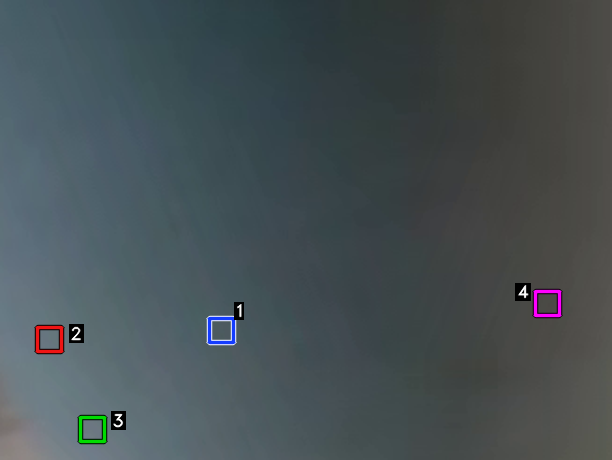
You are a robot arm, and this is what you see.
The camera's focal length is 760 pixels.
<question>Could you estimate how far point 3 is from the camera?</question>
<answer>6.9 cm</answer>
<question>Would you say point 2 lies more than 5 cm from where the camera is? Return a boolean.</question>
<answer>True</answer>
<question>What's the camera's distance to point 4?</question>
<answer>5.6 cm</answer>
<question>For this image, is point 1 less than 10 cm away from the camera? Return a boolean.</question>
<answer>True</answer>
